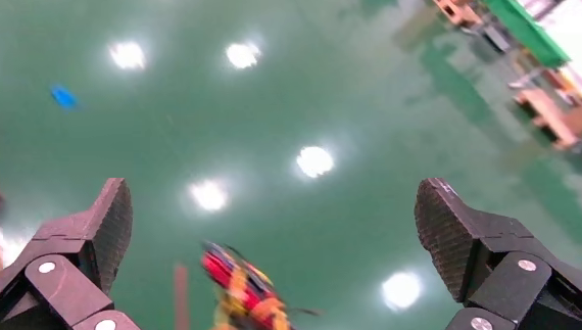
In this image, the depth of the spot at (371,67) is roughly 3.2 meters.
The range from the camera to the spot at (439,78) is 4.1 meters.
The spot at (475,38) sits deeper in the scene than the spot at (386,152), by 3.3 meters.
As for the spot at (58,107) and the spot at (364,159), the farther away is the spot at (364,159).
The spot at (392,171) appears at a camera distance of 2.6 meters.
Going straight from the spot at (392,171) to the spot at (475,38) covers 4.2 meters.
